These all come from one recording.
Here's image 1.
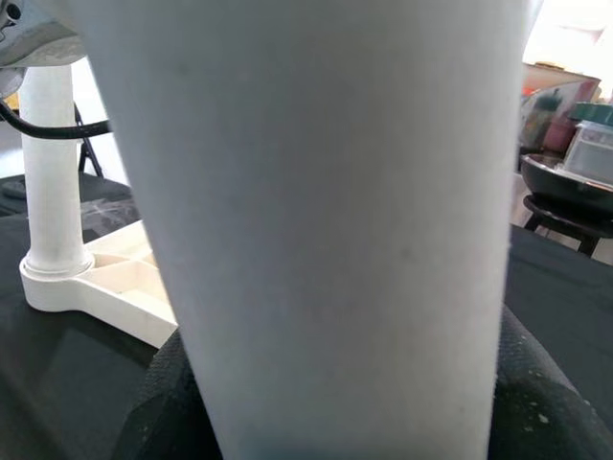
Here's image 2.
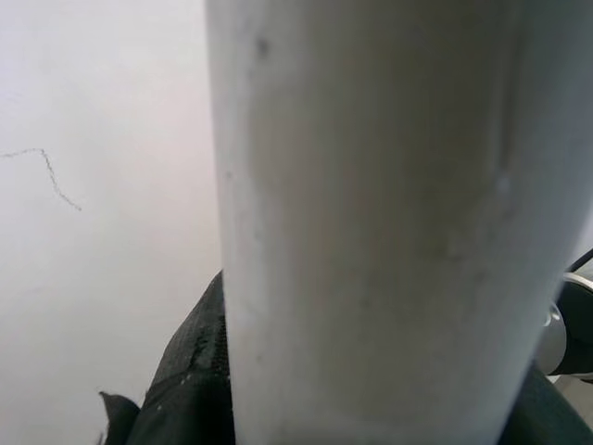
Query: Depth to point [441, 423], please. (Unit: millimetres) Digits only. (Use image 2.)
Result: 64
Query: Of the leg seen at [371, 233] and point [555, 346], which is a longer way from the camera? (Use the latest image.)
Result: point [555, 346]
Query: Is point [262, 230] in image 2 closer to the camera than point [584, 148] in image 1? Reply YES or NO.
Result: YES.
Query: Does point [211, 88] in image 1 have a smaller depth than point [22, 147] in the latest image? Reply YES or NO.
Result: YES.
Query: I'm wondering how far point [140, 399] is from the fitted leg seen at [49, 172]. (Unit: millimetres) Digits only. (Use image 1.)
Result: 312
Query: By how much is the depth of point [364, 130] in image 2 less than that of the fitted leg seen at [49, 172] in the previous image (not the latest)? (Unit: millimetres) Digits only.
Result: 259
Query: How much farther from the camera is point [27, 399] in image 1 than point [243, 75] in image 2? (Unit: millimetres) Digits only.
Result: 209
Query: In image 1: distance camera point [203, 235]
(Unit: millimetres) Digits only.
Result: 51
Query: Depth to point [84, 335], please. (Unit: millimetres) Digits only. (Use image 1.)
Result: 327
